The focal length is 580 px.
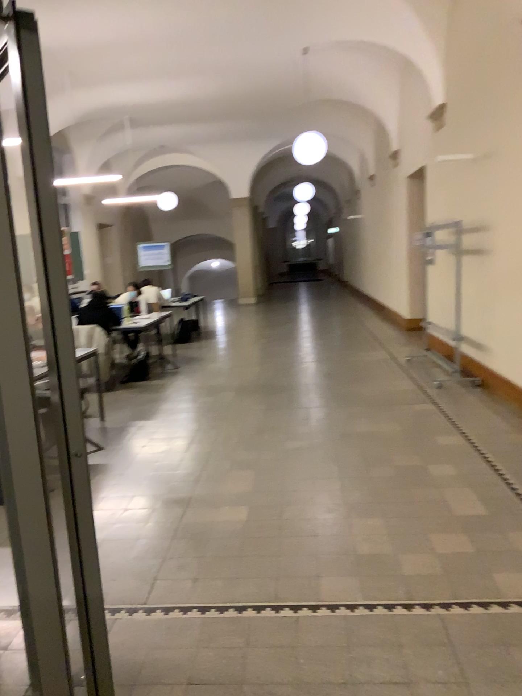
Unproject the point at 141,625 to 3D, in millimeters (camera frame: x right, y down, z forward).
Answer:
(-504, 1212, 2451)

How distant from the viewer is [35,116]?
1367mm

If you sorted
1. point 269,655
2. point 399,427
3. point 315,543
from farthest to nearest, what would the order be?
point 399,427
point 315,543
point 269,655

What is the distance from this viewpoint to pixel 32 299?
51.8 inches

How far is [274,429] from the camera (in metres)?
4.97

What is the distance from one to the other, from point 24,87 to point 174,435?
12.8 feet

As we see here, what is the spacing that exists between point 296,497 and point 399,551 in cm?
86

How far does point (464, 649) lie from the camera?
2191mm

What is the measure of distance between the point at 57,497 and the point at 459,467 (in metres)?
3.27

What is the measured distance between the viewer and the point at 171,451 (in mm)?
4617

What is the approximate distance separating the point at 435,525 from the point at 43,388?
257cm

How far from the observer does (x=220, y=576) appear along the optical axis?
279cm

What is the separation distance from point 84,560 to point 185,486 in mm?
2461

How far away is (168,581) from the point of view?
2.76 meters

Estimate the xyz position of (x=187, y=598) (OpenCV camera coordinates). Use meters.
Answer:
(-0.33, 1.17, 2.62)

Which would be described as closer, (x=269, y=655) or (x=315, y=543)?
(x=269, y=655)

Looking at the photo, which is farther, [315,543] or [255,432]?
[255,432]

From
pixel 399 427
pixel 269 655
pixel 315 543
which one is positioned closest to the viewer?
pixel 269 655

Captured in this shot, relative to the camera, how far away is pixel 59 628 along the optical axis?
134 cm

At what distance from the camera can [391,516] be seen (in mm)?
3326

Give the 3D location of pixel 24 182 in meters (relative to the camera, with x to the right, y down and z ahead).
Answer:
(-0.55, -0.37, 1.35)

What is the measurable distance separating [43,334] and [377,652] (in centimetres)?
178
